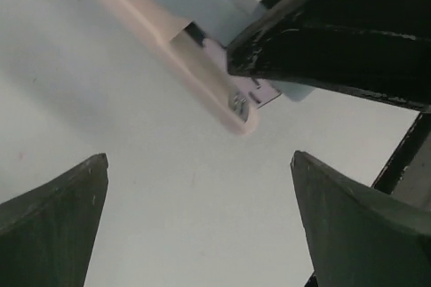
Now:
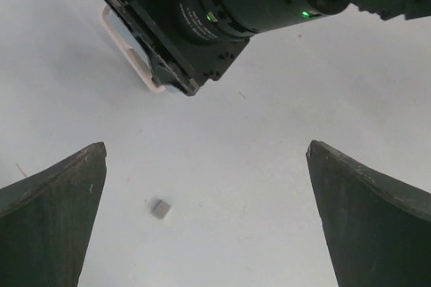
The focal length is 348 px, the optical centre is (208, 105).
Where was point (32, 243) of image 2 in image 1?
on the gripper
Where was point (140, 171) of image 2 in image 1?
[55, 133]
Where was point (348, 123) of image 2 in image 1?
hidden
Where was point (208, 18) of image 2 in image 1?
moved
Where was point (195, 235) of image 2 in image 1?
[144, 215]
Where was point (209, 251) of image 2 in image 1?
[163, 232]
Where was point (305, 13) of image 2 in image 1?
moved
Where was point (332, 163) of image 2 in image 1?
on the gripper
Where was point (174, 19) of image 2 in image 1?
moved
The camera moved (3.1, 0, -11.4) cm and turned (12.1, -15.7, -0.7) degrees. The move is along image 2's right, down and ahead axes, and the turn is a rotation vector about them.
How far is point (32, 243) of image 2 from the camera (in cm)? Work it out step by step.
In image 1: it moves with the camera, so can't triangulate
Depth by eye ≈ 9.0 cm
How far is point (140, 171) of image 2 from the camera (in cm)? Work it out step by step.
In image 1: (55, 133)
Lens distortion: small
Corrected for the turn = (55, 133) rotated by (-12.1, 15.7, 0.7) degrees = (155, 203)
Shift in y = 203 − 171 = 32 px
Pixels from centre = 203 − 105 = 98 px
Depth = (focal length × move down − pixels from centre × move ahead) ÷ shift = (348 × 0 − 98 × (-11.4)) ÷ 32 = (0 − (-1117.2)) ÷ 32 = 1117.2 ÷ 32 = 34.9 cm
